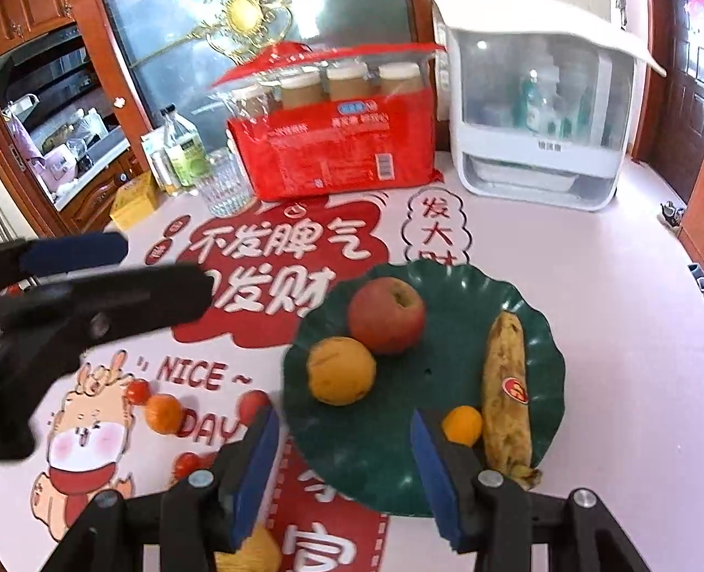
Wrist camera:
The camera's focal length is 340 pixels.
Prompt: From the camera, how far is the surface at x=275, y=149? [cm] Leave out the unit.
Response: 44.1

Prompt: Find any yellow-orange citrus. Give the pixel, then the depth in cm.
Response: x=342, y=370, 23.8 centimetres

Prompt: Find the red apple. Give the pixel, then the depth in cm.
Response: x=385, y=315, 25.9 centimetres

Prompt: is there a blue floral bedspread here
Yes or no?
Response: no

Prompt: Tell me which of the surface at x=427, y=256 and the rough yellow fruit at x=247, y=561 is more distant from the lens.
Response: surface at x=427, y=256

